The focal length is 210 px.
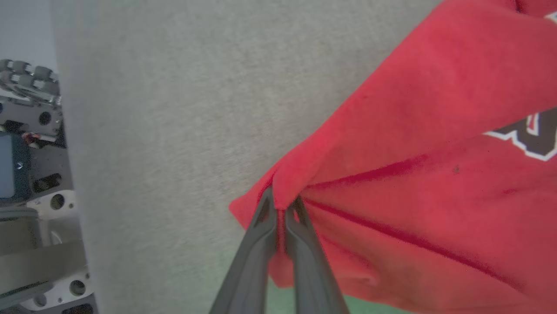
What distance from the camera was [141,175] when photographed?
134mm

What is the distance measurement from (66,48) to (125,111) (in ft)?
0.246

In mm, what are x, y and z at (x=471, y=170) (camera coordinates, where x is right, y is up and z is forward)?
(102, -8, 109)

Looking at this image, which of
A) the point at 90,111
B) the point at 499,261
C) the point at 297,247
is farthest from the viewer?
the point at 90,111

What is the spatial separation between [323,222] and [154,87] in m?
0.132

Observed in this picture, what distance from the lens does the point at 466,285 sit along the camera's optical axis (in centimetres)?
10.2

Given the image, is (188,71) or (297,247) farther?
(188,71)

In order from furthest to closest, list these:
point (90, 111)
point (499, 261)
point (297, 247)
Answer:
point (90, 111) > point (499, 261) > point (297, 247)

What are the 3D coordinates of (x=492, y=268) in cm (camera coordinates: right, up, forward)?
(11.0, -5.8, 10.3)

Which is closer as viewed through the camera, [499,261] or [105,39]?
[499,261]

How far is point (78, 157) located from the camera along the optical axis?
14.2cm

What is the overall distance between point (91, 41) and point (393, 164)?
0.706 ft

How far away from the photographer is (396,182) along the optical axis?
0.112 metres

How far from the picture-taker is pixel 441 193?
109mm

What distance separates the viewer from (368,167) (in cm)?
11.2

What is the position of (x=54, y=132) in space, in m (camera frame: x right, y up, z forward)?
(-0.165, 0.017, 0.152)

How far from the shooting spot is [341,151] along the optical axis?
109mm

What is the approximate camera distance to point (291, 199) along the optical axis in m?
0.090

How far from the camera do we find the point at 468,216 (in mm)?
107

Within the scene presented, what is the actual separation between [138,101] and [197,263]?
109 millimetres

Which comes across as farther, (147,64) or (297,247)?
(147,64)

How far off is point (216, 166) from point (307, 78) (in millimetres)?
75

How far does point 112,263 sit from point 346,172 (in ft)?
0.509
